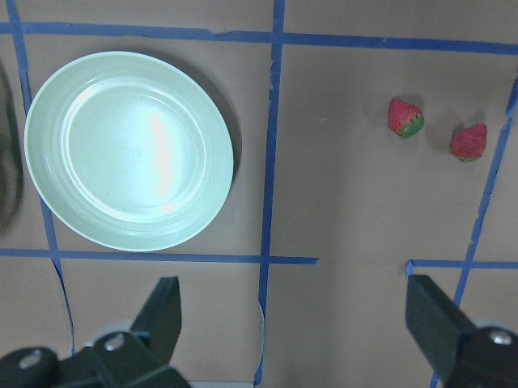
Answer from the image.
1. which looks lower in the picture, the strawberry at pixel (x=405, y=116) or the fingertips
The fingertips.
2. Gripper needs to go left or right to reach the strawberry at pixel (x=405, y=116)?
Right.
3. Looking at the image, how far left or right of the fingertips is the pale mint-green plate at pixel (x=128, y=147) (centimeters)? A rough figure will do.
Left 15 centimeters.
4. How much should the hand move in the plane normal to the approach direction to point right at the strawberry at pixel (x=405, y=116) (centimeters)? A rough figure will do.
Right 11 centimeters; up 7 centimeters.
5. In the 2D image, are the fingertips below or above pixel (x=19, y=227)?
Below.
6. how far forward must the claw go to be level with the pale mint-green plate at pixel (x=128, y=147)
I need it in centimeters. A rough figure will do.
23 centimeters.
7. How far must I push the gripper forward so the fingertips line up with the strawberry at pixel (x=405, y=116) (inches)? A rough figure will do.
8 inches.
